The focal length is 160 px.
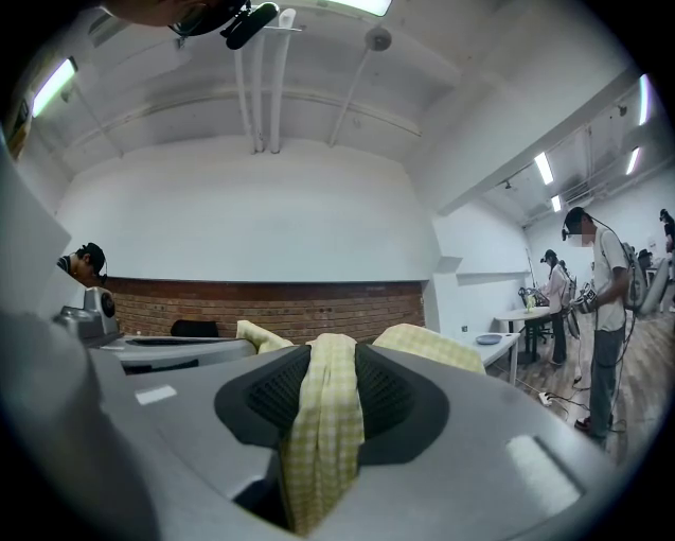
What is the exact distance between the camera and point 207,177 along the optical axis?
1164 millimetres

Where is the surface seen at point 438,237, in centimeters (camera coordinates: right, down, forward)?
(104.3, -34.5, 148.3)

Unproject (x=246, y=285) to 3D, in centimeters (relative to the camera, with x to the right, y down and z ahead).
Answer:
(-75.5, 12.8, 121.7)

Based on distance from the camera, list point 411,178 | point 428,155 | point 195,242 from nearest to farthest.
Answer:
point 195,242, point 428,155, point 411,178

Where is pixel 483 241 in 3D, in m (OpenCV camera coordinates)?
(2.523, -0.500, 2.174)

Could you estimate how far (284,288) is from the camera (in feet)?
4.278

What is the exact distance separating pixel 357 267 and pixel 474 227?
7.729ft

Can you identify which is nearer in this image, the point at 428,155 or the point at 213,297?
the point at 213,297

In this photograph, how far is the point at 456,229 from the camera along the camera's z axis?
5.431ft

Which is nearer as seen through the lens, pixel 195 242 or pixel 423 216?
pixel 195 242

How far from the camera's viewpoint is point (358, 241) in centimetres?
145.3

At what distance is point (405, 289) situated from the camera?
5.368 feet

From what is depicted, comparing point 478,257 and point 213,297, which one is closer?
point 213,297

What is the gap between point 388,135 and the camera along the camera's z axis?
5.161 ft

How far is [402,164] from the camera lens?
6.465 feet

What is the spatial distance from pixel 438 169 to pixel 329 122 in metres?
1.337

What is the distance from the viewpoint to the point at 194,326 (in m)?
0.914

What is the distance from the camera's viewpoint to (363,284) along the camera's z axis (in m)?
1.511

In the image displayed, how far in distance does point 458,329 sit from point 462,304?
299 millimetres

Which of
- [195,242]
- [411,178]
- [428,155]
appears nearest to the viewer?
[195,242]

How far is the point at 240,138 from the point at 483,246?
3839mm

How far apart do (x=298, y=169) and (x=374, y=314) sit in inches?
64.74

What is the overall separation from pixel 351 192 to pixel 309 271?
94.0 cm
